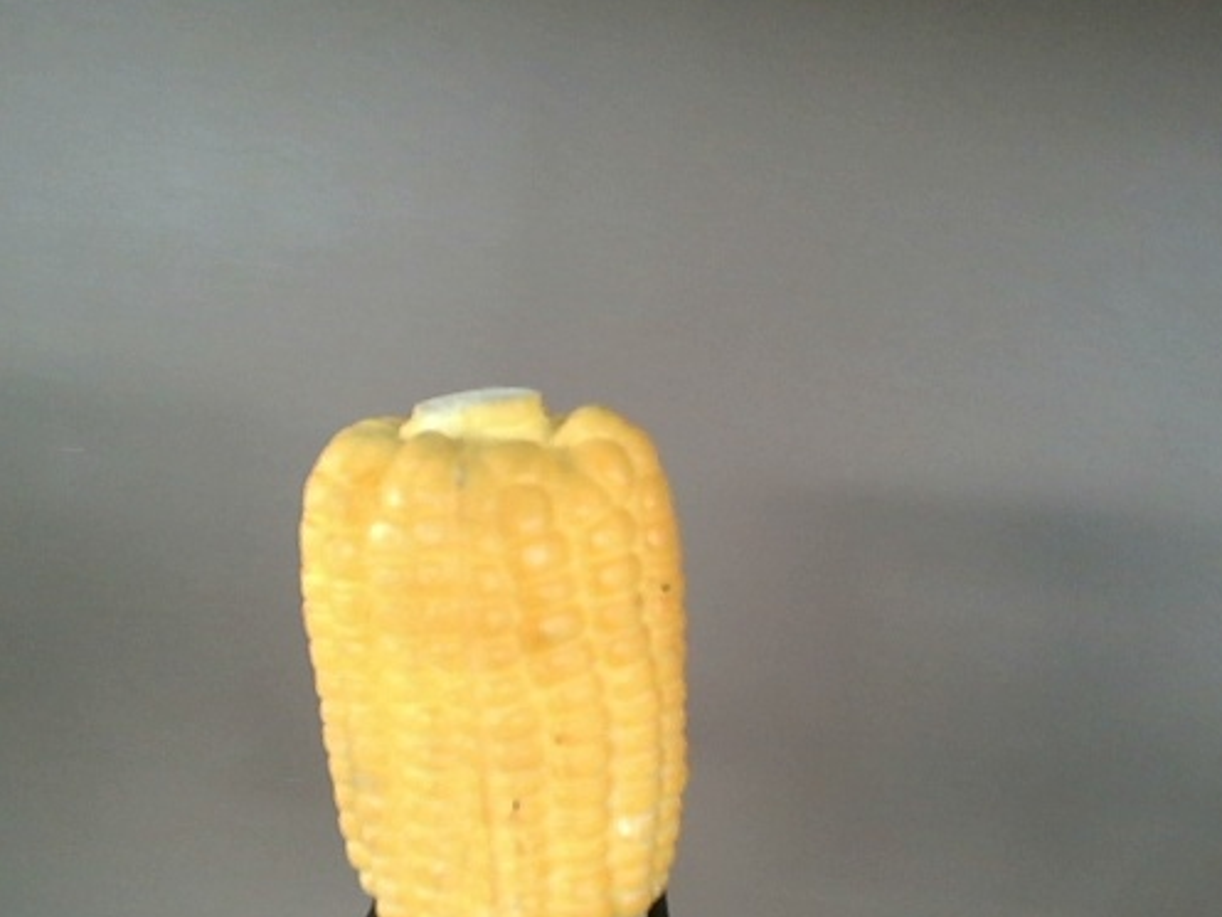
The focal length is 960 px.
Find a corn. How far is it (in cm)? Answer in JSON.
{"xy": [486, 538], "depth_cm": 10.3}
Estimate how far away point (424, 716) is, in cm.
10.8
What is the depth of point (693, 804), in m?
0.421
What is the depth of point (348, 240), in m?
0.374
